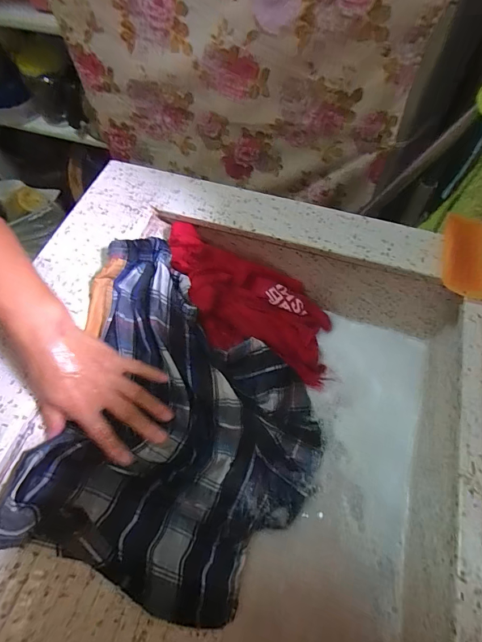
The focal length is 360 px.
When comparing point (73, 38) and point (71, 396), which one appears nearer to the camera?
point (71, 396)

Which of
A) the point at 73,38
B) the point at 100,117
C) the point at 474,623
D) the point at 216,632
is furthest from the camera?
the point at 100,117

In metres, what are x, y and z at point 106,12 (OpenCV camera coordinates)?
(-0.189, -0.436, 0.494)

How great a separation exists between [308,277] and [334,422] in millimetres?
225

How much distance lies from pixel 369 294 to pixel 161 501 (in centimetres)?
39.7

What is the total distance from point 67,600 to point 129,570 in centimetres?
6.0

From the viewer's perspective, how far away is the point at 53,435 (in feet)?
1.287

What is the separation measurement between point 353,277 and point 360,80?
266mm

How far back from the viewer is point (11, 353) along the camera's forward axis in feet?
1.364

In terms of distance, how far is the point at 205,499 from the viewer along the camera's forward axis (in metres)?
0.460

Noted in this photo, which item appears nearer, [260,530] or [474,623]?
[474,623]

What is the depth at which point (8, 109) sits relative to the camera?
1.037 meters

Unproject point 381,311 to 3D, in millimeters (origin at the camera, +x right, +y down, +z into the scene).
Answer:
(224, -15, 559)

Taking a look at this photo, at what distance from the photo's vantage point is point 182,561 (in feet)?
1.412

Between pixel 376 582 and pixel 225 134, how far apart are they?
0.692 metres

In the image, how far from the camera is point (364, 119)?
1.661ft

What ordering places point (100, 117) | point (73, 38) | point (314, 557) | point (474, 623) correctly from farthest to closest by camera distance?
1. point (100, 117)
2. point (73, 38)
3. point (314, 557)
4. point (474, 623)

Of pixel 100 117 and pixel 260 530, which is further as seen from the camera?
pixel 100 117

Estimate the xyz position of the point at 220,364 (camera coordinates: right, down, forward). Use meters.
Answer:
(-0.027, 0.058, 0.492)

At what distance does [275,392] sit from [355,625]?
11.22 inches

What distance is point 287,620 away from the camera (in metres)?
0.439

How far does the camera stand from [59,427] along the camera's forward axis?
0.391 metres

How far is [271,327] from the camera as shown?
539 millimetres
